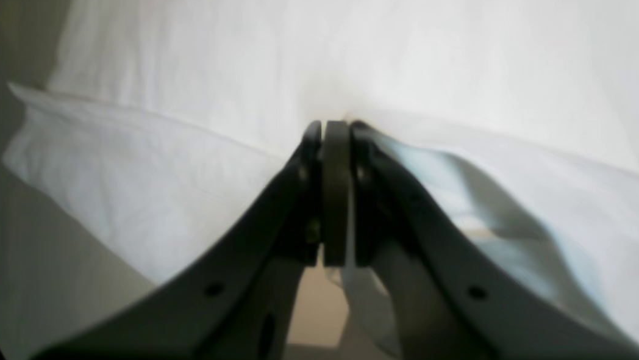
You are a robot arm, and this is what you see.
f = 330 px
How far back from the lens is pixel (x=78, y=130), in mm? Its depth is about 331 mm.
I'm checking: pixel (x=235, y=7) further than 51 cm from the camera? no
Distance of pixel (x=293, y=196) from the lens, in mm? About 84 mm from the camera.
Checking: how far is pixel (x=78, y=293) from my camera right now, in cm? 30.6 cm from the camera.
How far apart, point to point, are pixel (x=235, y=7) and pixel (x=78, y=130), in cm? Roughly 20.3 cm.
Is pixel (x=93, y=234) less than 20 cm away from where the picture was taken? no
